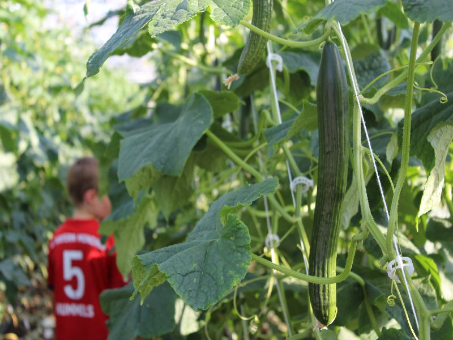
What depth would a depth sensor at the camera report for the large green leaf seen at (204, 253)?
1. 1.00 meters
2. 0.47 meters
1
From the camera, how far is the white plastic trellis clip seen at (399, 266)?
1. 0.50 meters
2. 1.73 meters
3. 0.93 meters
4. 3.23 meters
3
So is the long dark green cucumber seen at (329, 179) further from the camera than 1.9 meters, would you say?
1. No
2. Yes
1
